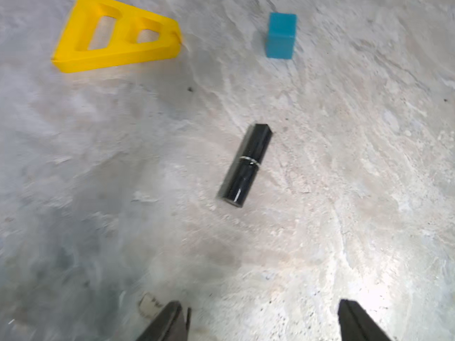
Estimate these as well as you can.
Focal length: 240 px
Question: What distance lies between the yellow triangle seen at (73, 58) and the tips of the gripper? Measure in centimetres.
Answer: approximately 30.7 centimetres

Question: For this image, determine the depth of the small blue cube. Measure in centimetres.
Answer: approximately 25.3 centimetres

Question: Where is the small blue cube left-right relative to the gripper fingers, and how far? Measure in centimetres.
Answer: right by 2.1 centimetres

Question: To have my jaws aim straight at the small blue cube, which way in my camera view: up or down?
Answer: up

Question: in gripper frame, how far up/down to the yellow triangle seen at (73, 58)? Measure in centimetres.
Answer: up by 7.9 centimetres

